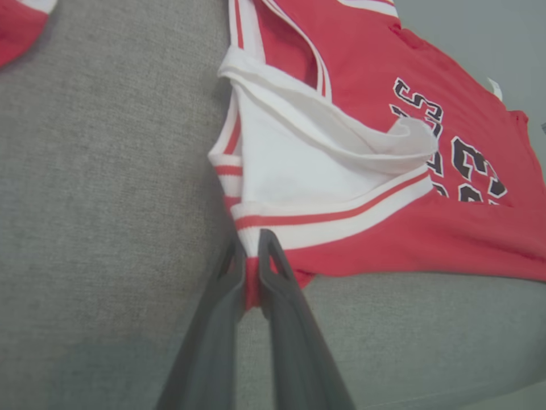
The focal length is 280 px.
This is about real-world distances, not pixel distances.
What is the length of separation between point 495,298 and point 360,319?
0.513 ft

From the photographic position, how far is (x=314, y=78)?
17.9 cm

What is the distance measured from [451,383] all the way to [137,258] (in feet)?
0.701

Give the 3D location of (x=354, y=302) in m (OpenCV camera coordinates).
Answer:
(0.046, 0.055, 0.157)

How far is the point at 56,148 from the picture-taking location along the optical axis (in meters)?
0.104

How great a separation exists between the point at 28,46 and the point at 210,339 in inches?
5.20

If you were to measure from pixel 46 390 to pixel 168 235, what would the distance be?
0.220 ft

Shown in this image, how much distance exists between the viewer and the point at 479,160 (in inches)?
10.63

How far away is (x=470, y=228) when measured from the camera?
0.220 metres

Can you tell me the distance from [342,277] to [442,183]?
0.132 meters

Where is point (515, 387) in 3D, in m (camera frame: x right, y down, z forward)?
(0.197, 0.148, 0.219)

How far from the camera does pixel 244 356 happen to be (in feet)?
0.389

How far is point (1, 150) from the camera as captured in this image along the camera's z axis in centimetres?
9.4

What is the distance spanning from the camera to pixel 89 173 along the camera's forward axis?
107 mm

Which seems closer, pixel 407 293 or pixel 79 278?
pixel 79 278

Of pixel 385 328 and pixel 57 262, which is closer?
pixel 57 262

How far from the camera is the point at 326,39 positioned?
203 millimetres

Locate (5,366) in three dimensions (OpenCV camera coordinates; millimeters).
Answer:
(-88, 53, 81)

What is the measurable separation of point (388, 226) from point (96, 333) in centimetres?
15.6

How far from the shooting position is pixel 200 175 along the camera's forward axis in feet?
0.427

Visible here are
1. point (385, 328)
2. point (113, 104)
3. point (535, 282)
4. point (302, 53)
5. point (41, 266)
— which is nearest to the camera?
point (41, 266)

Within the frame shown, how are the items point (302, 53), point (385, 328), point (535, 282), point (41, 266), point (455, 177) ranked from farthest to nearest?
1. point (535, 282)
2. point (455, 177)
3. point (302, 53)
4. point (385, 328)
5. point (41, 266)
